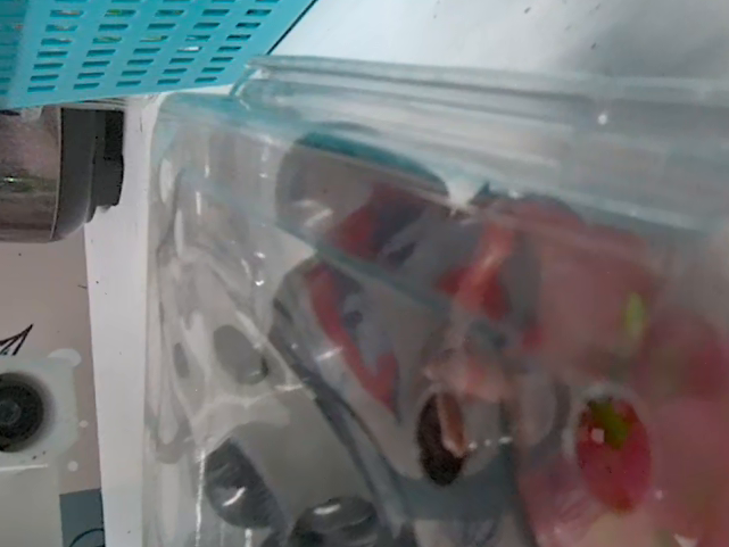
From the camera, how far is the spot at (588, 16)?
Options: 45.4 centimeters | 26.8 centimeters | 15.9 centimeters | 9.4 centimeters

15.9 centimeters

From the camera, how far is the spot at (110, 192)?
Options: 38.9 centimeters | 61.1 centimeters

61.1 centimeters

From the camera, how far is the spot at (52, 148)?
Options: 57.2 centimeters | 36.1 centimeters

57.2 centimeters

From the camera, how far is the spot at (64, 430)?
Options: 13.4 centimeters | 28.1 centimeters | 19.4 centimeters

28.1 centimeters

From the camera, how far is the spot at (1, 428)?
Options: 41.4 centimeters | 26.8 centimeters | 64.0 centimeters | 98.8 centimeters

26.8 centimeters

